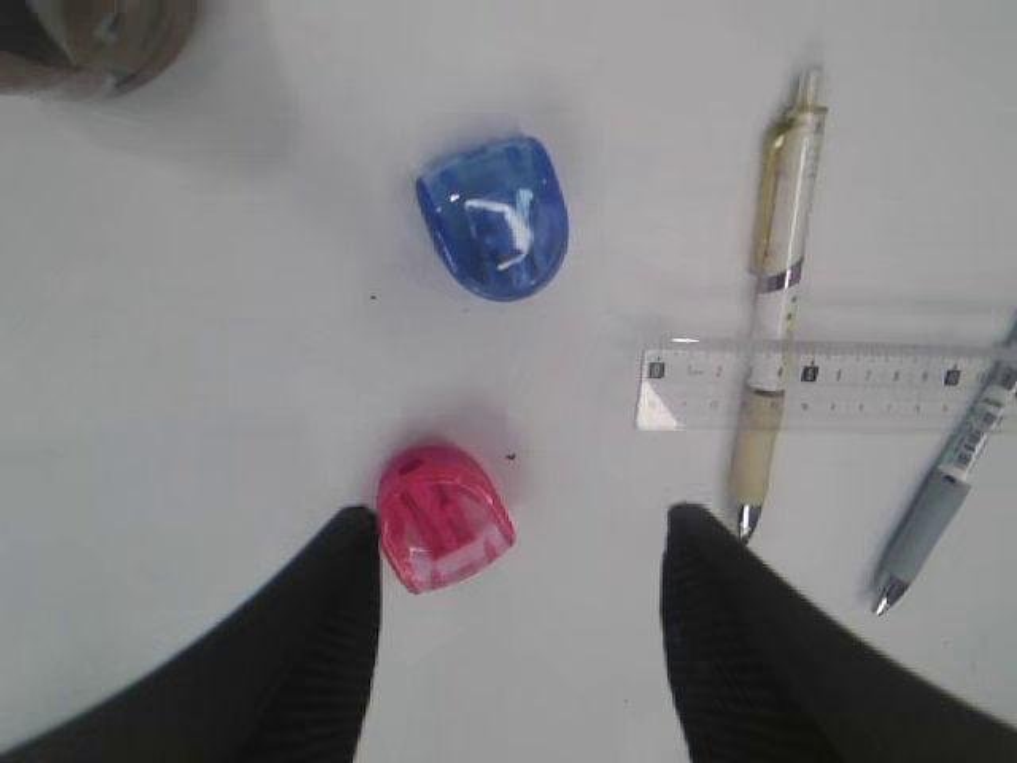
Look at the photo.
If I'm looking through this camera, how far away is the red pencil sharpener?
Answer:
That's 226 mm.
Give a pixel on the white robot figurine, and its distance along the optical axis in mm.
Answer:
There isn't a white robot figurine in this view.
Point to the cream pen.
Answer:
[771, 285]
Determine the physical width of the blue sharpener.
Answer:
Something like 36 mm.
